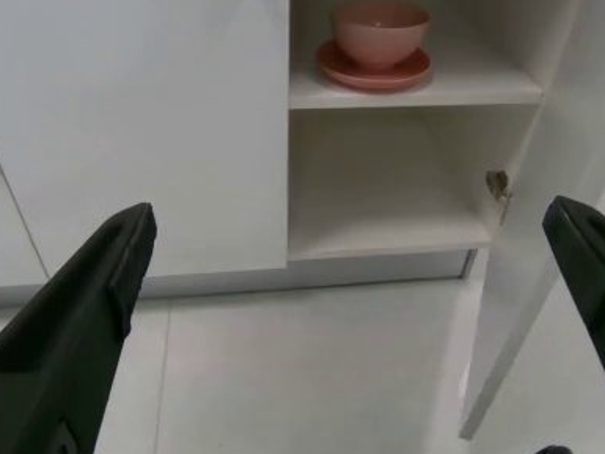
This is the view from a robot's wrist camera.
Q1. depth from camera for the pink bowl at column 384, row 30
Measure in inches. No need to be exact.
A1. 28

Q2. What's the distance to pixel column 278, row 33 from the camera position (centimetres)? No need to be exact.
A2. 63

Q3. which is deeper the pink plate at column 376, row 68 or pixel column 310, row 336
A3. pixel column 310, row 336

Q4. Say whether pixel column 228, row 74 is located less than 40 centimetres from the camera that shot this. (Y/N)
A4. N

